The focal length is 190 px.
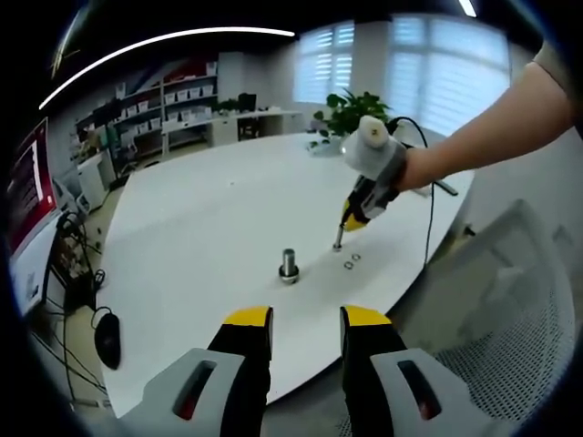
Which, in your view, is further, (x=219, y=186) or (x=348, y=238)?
(x=219, y=186)

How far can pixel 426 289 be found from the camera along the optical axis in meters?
0.349

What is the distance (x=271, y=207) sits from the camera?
52.6 cm

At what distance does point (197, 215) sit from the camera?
0.481 metres

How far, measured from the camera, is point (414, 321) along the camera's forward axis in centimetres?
28.6

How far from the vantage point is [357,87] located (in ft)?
8.095

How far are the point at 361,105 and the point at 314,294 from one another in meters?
0.993

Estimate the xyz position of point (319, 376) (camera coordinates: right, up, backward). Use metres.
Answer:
(0.021, -0.215, -0.206)

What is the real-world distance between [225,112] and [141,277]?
352.2 cm

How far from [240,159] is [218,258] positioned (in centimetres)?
61.8

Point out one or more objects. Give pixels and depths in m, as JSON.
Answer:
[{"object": "loose washer", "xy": [350, 265], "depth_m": 0.371}, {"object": "white table", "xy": [200, 209], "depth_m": 0.501}, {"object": "thin threaded stud", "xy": [337, 238], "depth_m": 0.388}, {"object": "large stud", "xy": [289, 264], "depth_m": 0.311}]

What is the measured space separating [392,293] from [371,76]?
3097mm

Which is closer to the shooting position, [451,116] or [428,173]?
[428,173]

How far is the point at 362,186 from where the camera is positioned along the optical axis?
0.316 meters

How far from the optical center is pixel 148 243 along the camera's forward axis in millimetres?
375

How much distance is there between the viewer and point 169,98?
344.4 centimetres

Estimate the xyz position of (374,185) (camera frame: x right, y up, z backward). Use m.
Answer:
(0.110, 0.057, -0.282)

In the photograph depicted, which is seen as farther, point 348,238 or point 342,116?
point 342,116
